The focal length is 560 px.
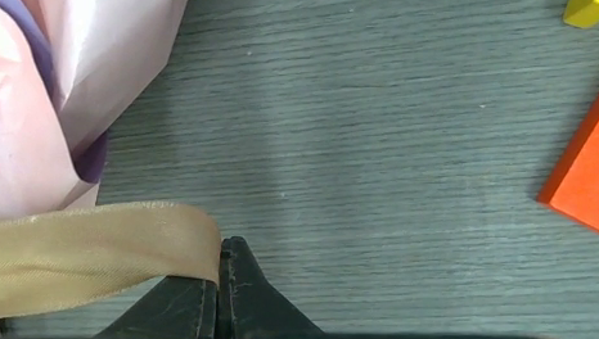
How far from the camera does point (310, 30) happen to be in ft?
0.669

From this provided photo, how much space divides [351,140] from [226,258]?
93 millimetres

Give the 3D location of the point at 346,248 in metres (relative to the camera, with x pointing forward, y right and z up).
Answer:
(0.204, 0.016, -0.029)

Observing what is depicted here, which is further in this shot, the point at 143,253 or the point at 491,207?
the point at 491,207

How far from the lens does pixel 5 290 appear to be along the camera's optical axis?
0.116 metres

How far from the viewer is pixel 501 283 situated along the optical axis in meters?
0.201

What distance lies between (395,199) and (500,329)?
0.058m

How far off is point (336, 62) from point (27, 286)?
0.429 feet

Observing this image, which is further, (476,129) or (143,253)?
(476,129)

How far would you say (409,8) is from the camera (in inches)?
7.93

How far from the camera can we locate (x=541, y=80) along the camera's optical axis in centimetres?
19.9

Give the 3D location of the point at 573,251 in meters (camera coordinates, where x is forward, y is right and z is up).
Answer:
(0.199, 0.092, -0.028)

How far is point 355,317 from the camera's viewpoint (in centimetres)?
20.4

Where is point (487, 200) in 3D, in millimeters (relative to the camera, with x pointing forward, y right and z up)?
(201, 64, -11)

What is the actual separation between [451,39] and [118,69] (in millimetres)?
117

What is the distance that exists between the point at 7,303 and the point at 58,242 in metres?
0.022

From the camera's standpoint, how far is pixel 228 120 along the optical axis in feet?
0.677

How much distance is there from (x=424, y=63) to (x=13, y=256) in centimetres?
14.8

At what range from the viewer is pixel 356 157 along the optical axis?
203 mm

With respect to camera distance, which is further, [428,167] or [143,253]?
[428,167]

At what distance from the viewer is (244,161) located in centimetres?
20.6
